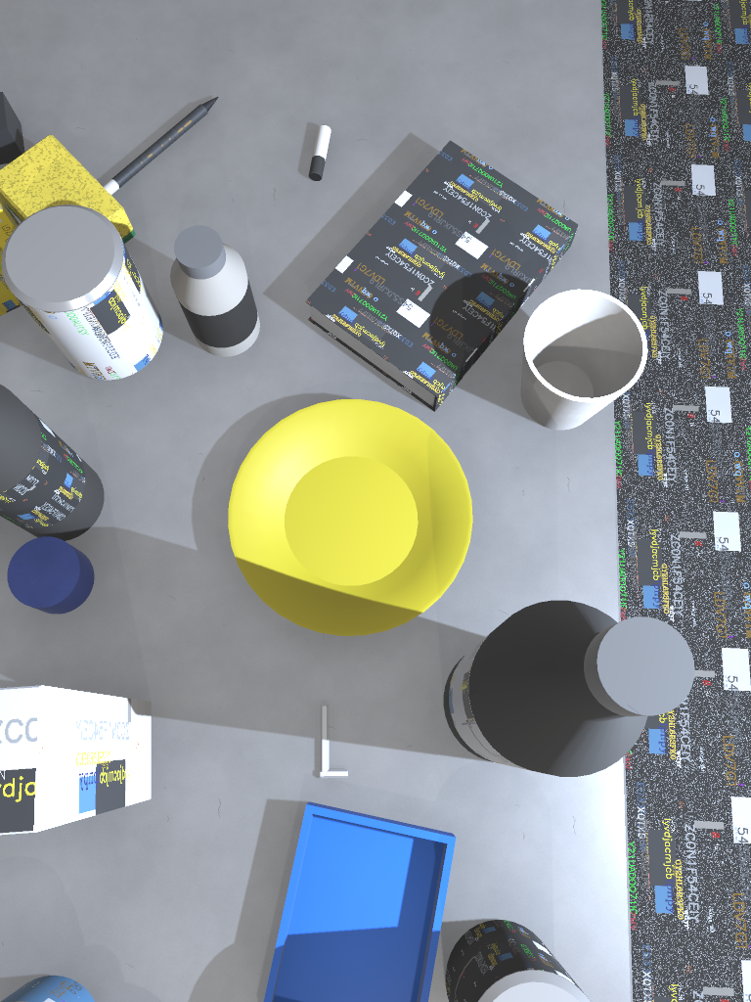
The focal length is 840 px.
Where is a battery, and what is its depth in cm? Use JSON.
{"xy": [320, 153], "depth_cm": 64.9}
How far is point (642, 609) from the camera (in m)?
1.187
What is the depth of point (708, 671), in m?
1.164
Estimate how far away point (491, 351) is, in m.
0.616
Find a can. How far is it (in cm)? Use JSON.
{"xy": [83, 291], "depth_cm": 50.6}
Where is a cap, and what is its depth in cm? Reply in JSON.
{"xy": [50, 575], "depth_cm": 54.1}
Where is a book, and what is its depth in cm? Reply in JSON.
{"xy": [441, 274], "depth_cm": 60.1}
